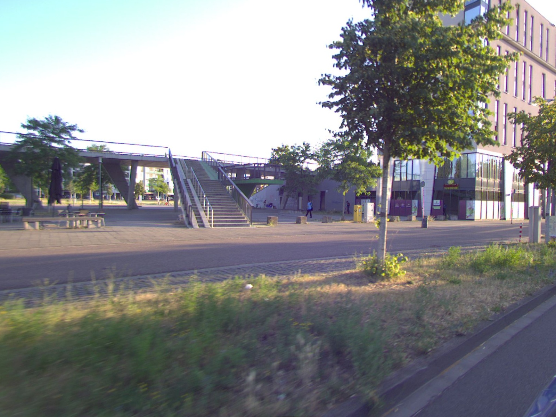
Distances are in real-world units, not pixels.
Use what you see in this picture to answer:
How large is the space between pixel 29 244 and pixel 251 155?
37283 mm

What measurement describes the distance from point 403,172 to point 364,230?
85.8 ft

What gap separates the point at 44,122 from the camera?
29941mm

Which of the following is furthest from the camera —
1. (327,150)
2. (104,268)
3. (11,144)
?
(11,144)

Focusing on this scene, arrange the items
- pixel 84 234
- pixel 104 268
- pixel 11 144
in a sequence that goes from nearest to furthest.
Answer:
pixel 104 268
pixel 84 234
pixel 11 144

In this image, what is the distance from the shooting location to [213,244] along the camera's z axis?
12.4 meters

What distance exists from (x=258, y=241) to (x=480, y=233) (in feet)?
44.5

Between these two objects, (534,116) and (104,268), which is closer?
(104,268)

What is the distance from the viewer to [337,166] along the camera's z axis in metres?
27.1

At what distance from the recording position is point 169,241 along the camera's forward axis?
41.6 feet

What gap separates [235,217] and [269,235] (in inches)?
212

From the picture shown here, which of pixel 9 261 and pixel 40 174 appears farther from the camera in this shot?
pixel 40 174

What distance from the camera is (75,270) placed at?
794 cm

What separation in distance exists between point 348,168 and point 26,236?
20670 mm

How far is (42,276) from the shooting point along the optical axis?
24.2 ft

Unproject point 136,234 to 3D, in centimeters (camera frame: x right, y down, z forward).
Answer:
(-582, 104, 1435)

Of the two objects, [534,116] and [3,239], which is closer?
[534,116]

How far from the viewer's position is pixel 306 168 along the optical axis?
4565 cm

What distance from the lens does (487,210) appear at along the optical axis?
3576cm

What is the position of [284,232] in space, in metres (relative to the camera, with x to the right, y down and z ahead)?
(0.34, 1.12, 16.77)

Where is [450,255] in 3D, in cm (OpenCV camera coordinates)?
(419, 111, 825)

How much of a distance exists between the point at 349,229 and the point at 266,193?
165 ft

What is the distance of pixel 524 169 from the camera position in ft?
36.8
